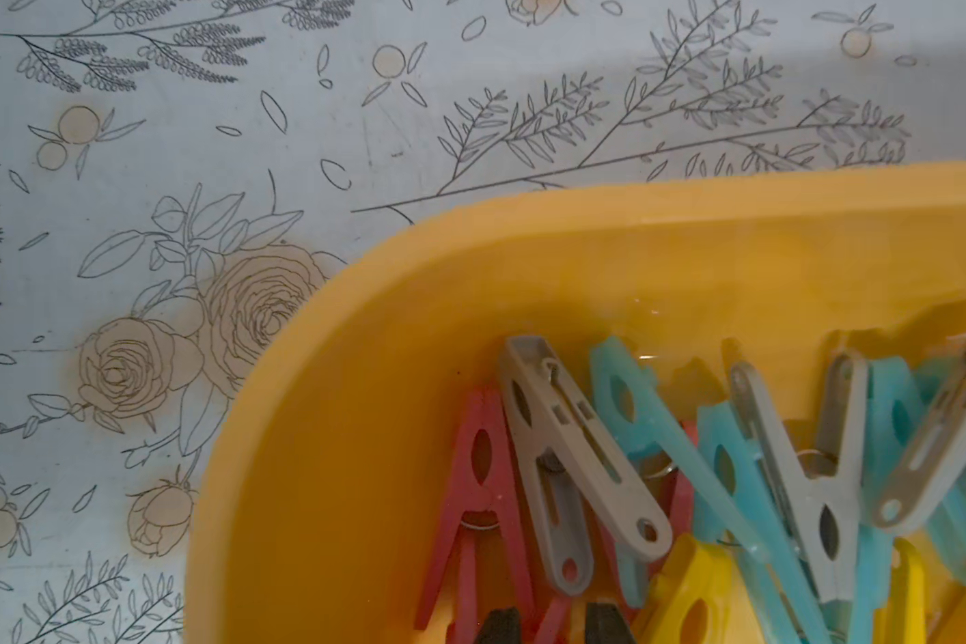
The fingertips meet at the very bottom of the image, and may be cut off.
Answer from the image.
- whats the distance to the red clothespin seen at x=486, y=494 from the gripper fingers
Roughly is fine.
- Around 0.03 meters, I'd say.
